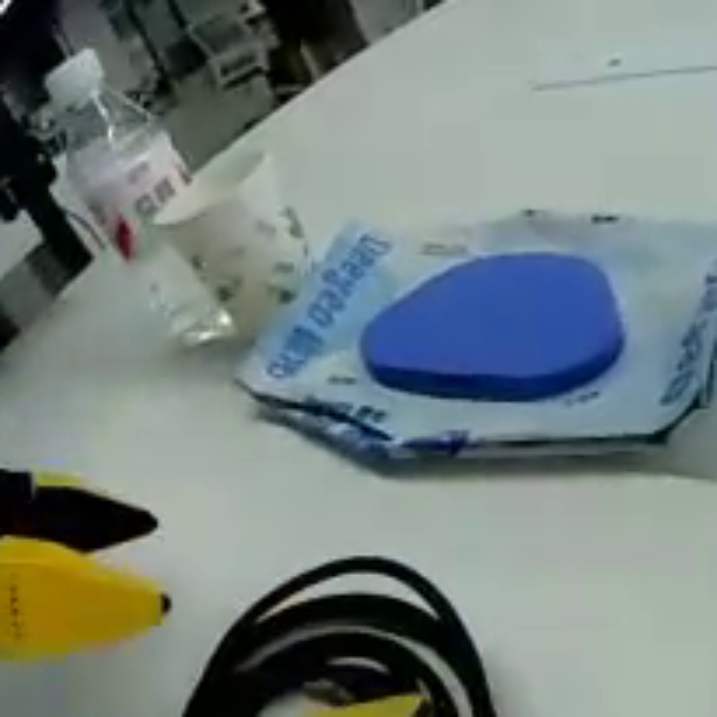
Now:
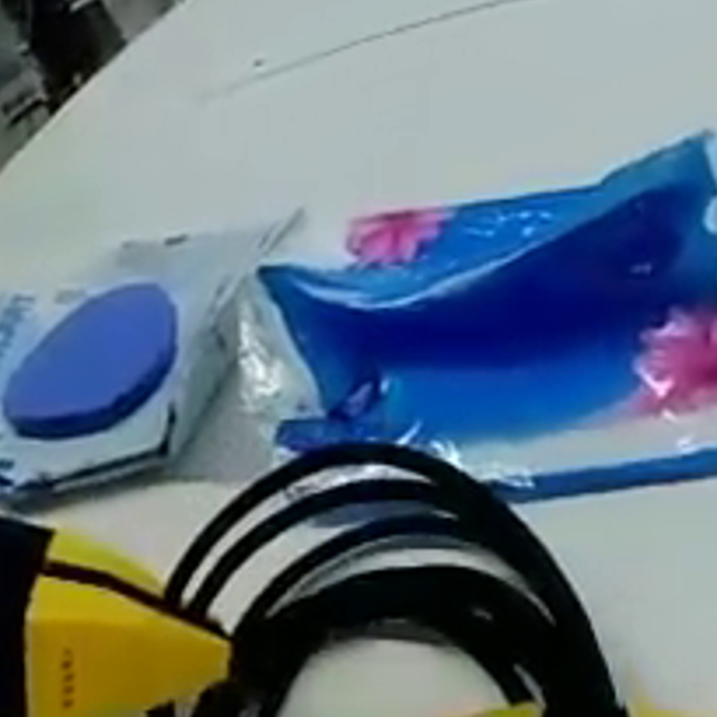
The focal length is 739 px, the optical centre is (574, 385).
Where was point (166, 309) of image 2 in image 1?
[603, 288]
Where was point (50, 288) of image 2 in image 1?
[413, 238]
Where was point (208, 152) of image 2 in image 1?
[583, 139]
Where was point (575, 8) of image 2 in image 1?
out of view
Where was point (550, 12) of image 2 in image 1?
out of view
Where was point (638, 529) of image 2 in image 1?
out of view
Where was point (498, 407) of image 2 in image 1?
out of view
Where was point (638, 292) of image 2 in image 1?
out of view
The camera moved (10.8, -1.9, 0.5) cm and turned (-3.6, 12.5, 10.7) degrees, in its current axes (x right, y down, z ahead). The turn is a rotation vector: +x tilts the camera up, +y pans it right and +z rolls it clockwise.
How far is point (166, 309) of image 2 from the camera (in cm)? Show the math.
In image 1: (603, 288)
Lens distortion: too large to triangulate
Estimated depth ≈ 25.8 cm
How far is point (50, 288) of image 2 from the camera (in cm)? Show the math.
In image 1: (413, 238)
Lens distortion: too large to triangulate
Estimated depth ≈ 31.0 cm
